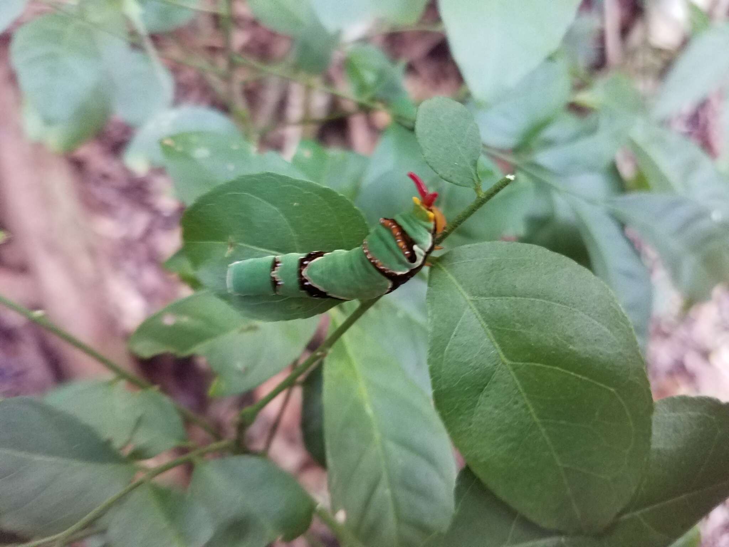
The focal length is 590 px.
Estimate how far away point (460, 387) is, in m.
0.10
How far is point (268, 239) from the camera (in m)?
0.12
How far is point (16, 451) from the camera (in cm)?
11.6
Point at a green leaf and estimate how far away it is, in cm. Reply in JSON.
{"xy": [539, 382], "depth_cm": 10.2}
